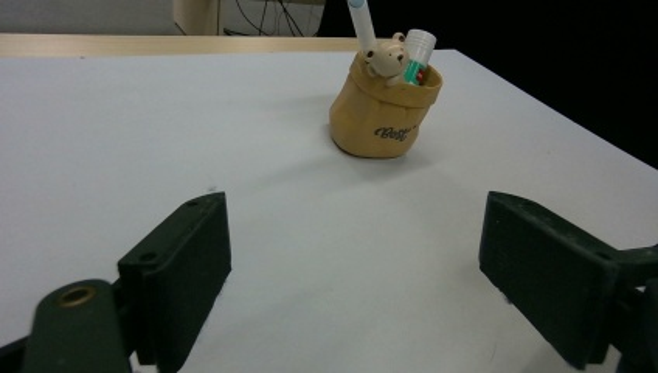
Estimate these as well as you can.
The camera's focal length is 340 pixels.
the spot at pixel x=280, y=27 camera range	200 cm
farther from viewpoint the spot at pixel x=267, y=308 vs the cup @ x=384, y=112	the cup @ x=384, y=112
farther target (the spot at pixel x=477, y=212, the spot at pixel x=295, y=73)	the spot at pixel x=295, y=73
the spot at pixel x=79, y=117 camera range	25 cm
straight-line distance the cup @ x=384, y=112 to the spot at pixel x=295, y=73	17 cm
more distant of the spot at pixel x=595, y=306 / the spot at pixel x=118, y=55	the spot at pixel x=118, y=55
